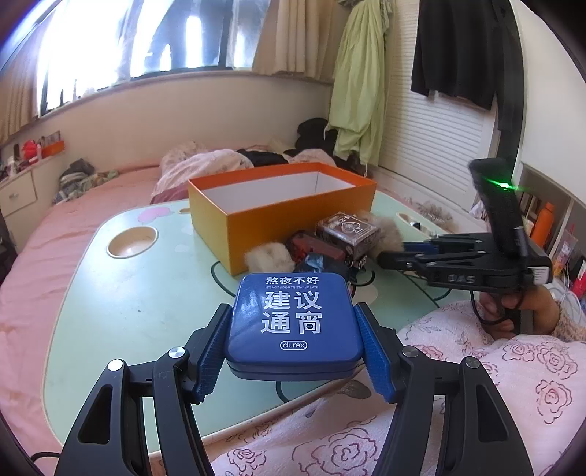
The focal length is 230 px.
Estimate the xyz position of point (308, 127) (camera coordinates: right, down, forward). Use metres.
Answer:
(0.128, -0.790, 1.315)

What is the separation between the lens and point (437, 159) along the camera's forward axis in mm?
837

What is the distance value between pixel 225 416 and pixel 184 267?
0.582 feet

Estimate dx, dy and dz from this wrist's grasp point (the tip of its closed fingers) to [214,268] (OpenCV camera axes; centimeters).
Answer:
(-8.6, -1.4, 12.3)

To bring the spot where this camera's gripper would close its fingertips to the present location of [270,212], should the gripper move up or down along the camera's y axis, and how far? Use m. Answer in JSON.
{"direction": "up", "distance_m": 0.073}

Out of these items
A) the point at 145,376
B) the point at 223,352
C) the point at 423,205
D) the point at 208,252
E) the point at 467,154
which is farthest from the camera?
the point at 423,205

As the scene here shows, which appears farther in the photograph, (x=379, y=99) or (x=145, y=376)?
(x=379, y=99)

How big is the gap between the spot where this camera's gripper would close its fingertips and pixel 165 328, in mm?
126

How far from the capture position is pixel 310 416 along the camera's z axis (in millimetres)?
121

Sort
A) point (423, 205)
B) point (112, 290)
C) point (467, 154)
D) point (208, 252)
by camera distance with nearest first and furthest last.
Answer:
point (112, 290), point (208, 252), point (467, 154), point (423, 205)

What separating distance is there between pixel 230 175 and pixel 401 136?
1.04 meters

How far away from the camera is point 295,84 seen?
116.5 cm

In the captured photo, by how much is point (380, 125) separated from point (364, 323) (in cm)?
121.3

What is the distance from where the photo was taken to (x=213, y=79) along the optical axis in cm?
101.2

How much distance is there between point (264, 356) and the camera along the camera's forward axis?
0.09m

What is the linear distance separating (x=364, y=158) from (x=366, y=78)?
18.33 inches

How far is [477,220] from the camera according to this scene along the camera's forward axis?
739mm

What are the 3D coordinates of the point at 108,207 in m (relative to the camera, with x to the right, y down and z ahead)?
(-0.795, -0.187, 0.759)

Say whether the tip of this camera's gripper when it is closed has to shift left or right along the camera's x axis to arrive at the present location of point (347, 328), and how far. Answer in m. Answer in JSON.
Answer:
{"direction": "right", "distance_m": 0.027}

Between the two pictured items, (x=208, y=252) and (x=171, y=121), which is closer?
(x=208, y=252)

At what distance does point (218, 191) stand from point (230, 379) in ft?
0.86

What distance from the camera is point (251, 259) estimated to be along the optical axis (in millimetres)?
234

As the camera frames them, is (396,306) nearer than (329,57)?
Yes

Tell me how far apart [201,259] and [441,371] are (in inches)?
10.32

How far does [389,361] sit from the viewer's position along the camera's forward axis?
0.07m

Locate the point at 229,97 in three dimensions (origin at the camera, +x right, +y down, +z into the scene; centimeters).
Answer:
(-35.3, -91.7, 111.3)

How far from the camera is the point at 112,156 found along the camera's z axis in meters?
1.04
